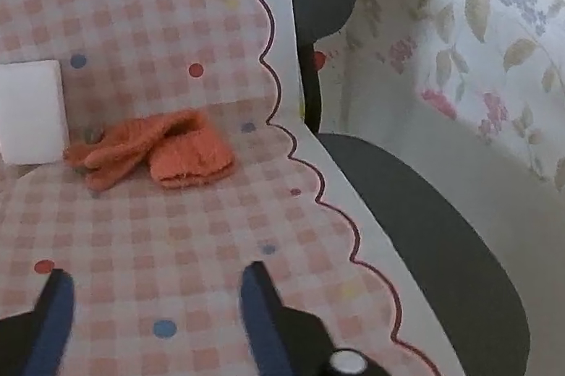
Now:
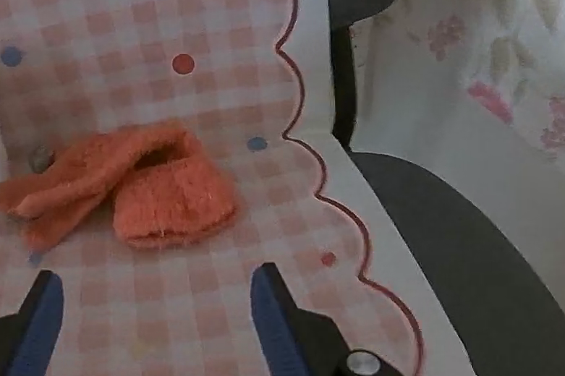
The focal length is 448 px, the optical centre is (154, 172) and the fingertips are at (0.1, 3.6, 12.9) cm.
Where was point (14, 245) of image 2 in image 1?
[79, 189]
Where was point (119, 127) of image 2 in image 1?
[150, 114]
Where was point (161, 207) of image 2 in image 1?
[183, 158]
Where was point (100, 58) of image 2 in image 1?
[139, 64]
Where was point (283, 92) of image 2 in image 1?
[265, 90]
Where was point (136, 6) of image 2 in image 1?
[165, 29]
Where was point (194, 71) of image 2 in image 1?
[203, 75]
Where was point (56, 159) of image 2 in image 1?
[107, 134]
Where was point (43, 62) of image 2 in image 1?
[101, 65]
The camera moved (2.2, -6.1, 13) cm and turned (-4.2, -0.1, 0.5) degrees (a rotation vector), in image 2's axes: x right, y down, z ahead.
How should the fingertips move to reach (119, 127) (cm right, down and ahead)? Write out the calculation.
Same point in image 1: (150, 114)
Lens distortion: small
Without the rotation = (150, 114) rotated by (4.2, 0.1, -0.5) degrees = (150, 80)
Shift in y = 80 - 127 = -47 px
Pixels from centre = 80 - 172 = -92 px
Depth = (focal length · move down - pixels from centre · move ahead) / shift = (448 · (-6.1) - (-92) · 13) / (-47) = (-2732.8 - (-1196)) / (-47) = -1536.8 / (-47) = 32.7 cm
Right of the camera = (x - centre x) · depth / focal length = (119 - 154) · 32.7 / 448 = -2.6 cm
Down from the camera = (y - centre y) · depth / focal length = (127 - 172) · 32.7 / 448 = -3.3 cm
Offset = (right, down, depth) - fingertips = (-2.6, -3.3, 32.7) - (0.1, 3.6, 12.9) = (-2.7, -6.9, 19.8) cm
Between the fingers? no
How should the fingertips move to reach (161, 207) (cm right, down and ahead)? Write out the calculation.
Same point in image 1: (183, 158)
Lens distortion: small
Without the rotation = (183, 158) rotated by (4.2, 0.1, -0.5) degrees = (184, 125)
Shift in y = 125 - 207 = -82 px
Pixels from centre = 125 - 172 = -47 px
Depth = (focal length · move down - pixels from centre · move ahead) / shift = (448 · (-6.1) - (-47) · 13) / (-82) = (-2732.8 - (-611)) / (-82) = -2121.8 / (-82) = 25.9 cm
Right of the camera = (x - centre x) · depth / focal length = (161 - 154) · 25.9 / 448 = 0.4 cm
Down from the camera = (y - centre y) · depth / focal length = (207 - 172) · 25.9 / 448 = 2.0 cm
Offset = (right, down, depth) - fingertips = (0.4, 2.0, 25.9) - (0.1, 3.6, 12.9) = (0.3, -1.6, 13.0) cm
Between the fingers? no
